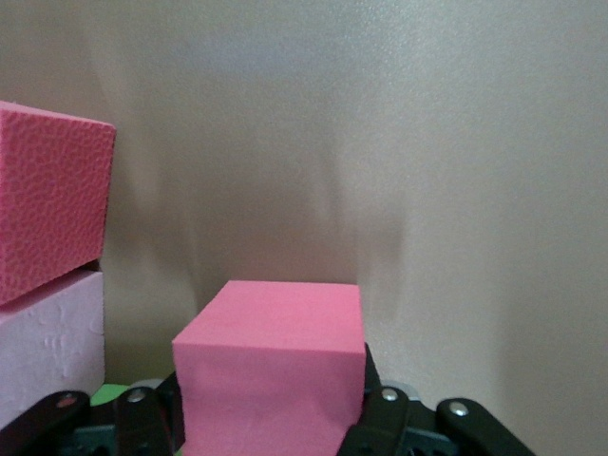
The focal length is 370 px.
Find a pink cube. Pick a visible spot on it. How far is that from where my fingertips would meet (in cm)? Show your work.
Where the fingertips would meet: pixel (283, 371), depth ≈ 16.4 cm
Pink cube: pixel (269, 360), depth ≈ 11.1 cm
Forward = object depth − fingertip depth = 11.1 − 16.4 = -5.3 cm
Right of the fingertips ≈ -0.1 cm
Down from the fingertips ≈ -2.3 cm
Distance = √(forward² + right² + down²) = √((-5.3)² + (-0.1)² + (-2.3)²) = 5.8 cm
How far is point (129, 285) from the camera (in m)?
0.171
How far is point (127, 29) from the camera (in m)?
0.149
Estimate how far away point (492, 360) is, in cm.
17.2
